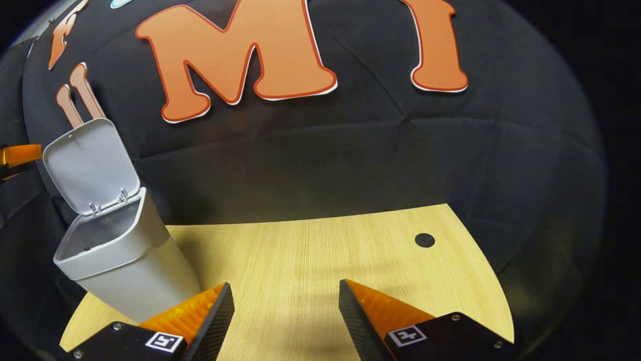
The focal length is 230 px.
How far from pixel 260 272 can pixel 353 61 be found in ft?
1.715

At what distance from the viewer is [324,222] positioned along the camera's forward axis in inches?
22.72

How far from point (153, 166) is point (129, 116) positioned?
159mm

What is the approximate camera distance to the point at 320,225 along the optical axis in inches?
22.32

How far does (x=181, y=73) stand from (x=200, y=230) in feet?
1.636

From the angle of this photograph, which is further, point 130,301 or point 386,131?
point 386,131

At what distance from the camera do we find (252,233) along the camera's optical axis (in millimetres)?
557

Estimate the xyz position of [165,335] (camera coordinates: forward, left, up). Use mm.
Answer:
(52, 61, -75)

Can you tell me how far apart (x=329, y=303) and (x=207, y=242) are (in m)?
0.378

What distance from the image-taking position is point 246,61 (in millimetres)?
316

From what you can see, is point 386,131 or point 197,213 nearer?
point 386,131

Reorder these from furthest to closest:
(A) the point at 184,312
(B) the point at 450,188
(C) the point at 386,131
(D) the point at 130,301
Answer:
1. (B) the point at 450,188
2. (C) the point at 386,131
3. (D) the point at 130,301
4. (A) the point at 184,312

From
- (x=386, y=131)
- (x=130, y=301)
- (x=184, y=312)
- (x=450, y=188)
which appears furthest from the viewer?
(x=450, y=188)

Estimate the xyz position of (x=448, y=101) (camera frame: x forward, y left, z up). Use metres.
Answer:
(0.387, -0.284, 0.190)

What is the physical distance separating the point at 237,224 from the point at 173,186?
22.0cm

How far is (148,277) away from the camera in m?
0.226

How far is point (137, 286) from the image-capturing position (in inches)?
8.45

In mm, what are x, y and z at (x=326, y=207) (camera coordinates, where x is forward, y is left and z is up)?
(560, -16, -79)

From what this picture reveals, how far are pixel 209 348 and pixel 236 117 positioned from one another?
0.408 metres

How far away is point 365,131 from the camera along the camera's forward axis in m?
0.429

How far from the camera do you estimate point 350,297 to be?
120mm

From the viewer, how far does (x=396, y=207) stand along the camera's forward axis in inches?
22.90

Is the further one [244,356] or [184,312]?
[244,356]
